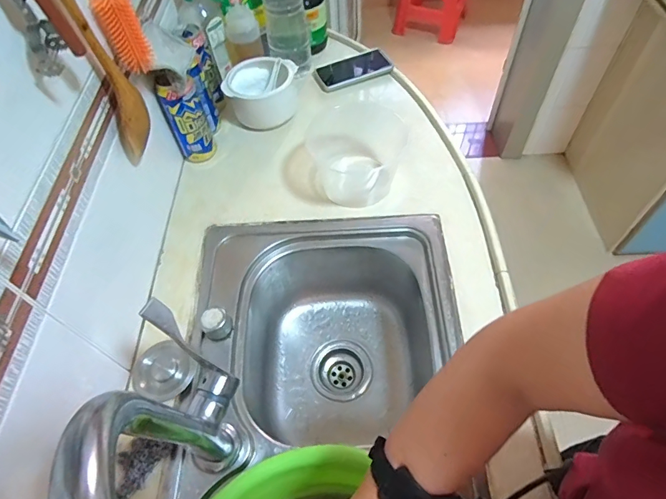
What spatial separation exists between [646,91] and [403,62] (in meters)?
1.081

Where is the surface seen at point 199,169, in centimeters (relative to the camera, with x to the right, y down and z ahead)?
(-25.2, -15.1, 80.4)

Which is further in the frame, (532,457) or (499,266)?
(499,266)

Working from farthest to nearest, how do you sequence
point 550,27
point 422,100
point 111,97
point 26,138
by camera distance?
point 550,27 > point 422,100 > point 111,97 > point 26,138

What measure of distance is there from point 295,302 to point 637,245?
131.2 centimetres

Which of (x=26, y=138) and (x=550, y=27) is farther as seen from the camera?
(x=550, y=27)

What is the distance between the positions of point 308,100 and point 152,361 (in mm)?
583

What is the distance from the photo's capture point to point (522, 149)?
174.1 centimetres

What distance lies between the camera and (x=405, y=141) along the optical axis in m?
0.792

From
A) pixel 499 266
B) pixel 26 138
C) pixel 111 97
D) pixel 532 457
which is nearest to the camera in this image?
pixel 26 138

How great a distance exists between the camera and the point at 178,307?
2.171 ft

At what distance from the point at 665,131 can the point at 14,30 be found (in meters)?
1.785

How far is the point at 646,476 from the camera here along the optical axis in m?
0.216

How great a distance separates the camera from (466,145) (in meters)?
1.918

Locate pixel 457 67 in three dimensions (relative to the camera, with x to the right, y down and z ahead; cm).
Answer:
(60.5, -88.4, 207.5)

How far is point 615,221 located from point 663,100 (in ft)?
1.638

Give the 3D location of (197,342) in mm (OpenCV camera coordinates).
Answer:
(-198, 135, 622)

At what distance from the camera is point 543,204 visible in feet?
5.259

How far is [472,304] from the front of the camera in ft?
2.037

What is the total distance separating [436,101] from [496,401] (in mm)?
1937

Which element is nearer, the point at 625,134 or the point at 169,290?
the point at 169,290

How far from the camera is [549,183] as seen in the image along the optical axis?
1.660 metres

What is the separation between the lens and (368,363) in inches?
30.53
